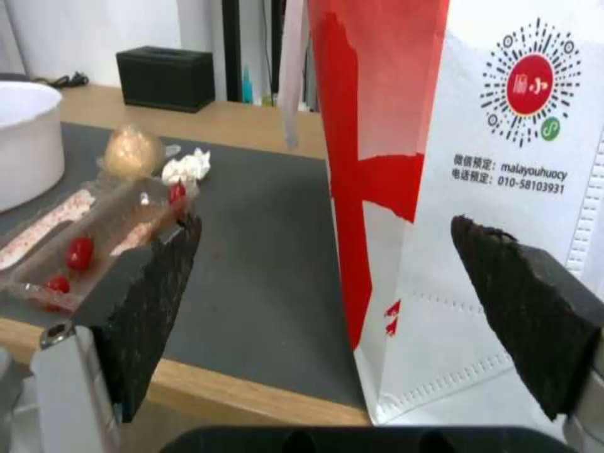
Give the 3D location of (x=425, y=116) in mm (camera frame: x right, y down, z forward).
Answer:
(70, -47, 172)

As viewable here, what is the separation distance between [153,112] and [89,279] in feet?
1.724

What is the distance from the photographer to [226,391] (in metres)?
0.261

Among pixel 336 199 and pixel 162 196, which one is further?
pixel 162 196

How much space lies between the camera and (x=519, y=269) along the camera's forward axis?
0.089 metres

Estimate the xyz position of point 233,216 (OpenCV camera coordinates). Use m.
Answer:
(-0.098, -0.012, 0.445)

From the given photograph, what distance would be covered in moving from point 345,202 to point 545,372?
168 mm

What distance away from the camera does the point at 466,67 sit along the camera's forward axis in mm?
160

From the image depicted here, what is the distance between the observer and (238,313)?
321 millimetres

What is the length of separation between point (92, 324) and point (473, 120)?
0.181 meters

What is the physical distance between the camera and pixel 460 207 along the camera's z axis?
0.588ft

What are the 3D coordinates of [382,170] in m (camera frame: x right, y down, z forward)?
(0.053, -0.027, 0.197)

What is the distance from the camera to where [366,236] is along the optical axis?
0.222 meters

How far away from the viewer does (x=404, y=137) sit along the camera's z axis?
0.181 metres

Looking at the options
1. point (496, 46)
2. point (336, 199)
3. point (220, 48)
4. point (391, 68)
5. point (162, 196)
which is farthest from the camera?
point (220, 48)

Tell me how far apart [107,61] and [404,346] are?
104.9 centimetres

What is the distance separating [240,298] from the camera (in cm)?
33.5

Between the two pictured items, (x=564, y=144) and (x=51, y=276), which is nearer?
(x=564, y=144)

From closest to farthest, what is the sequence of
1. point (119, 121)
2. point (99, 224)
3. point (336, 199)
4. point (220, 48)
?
point (336, 199), point (99, 224), point (119, 121), point (220, 48)

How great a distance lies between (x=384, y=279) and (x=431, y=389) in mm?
74

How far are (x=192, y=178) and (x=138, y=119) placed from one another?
38.8 cm

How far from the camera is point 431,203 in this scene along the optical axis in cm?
18.3

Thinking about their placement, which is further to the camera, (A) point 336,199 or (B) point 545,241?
(A) point 336,199
